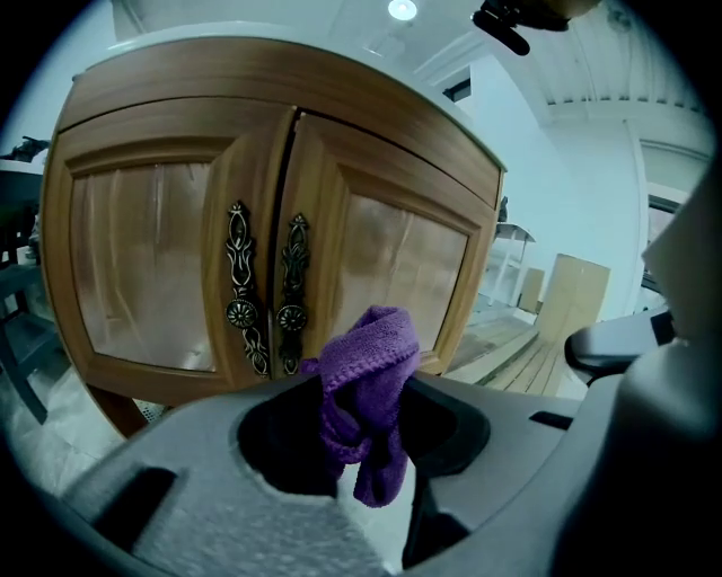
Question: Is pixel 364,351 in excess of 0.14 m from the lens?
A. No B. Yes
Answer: A

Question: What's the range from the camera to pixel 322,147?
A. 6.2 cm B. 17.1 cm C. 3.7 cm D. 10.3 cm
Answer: D

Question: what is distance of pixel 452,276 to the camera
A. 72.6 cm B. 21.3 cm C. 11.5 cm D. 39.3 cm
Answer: B

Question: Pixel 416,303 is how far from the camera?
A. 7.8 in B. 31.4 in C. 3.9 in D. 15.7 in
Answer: A

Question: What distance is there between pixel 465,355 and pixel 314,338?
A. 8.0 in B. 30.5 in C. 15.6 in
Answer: B

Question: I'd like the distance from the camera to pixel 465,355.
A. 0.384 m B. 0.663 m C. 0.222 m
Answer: B

